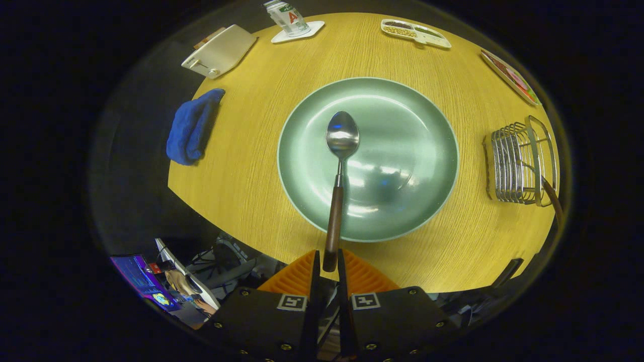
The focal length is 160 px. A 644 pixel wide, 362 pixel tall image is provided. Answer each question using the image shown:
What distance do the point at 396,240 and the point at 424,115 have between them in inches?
7.04

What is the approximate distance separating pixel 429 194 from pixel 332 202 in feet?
0.362

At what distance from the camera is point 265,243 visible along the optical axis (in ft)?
0.788

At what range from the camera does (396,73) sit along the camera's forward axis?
0.570 feet

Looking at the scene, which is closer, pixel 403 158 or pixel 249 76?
pixel 403 158

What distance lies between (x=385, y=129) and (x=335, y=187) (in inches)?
3.94

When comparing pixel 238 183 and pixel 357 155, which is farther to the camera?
pixel 238 183

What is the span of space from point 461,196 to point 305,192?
0.654 feet

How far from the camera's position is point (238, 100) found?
0.865ft

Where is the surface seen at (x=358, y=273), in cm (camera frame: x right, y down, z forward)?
(2.2, 7.0, 10.0)

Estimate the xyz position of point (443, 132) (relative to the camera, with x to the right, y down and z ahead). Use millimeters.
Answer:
(131, -71, 141)

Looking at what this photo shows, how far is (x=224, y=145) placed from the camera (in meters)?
0.269

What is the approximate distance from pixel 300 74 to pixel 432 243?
36.3 centimetres

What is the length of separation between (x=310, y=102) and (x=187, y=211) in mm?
1001

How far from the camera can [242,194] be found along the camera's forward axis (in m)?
0.253

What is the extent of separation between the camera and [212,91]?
255 mm

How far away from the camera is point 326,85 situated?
0.571 feet

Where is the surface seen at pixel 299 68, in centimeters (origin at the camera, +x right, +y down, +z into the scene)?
(-5.1, -25.2, 22.4)

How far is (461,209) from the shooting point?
6.05 inches

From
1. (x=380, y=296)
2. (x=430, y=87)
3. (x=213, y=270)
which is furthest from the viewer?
(x=213, y=270)

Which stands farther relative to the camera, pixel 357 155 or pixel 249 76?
pixel 249 76

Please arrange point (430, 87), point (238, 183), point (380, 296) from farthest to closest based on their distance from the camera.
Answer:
point (238, 183), point (430, 87), point (380, 296)

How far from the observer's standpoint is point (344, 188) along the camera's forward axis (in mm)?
196
